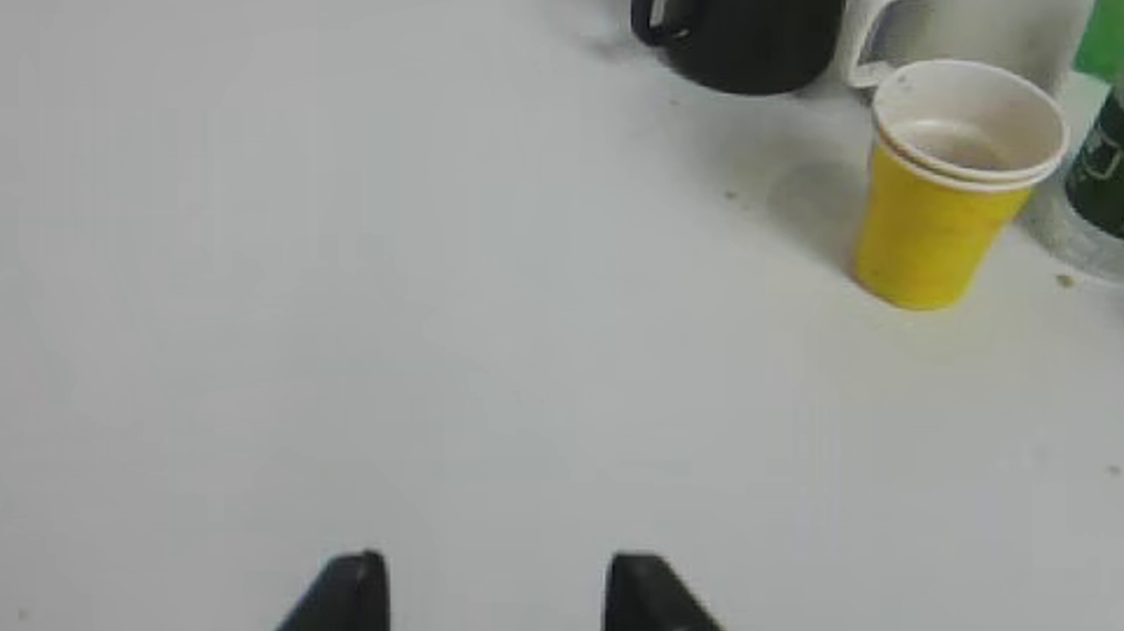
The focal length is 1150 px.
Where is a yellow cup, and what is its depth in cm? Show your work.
Location: (973, 136)
Edges: (949, 305), (977, 64)
Size in pixels = √((977 − 949)² + (305 − 64)²) = 243 px
Physical size ≈ 9.8 cm
Depth = focal length × physical size / size in pixels = 1150 × 9.8 / 243 = 46.4 cm
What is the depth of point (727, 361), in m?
0.467
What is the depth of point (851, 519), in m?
0.416
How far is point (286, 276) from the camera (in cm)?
49.5
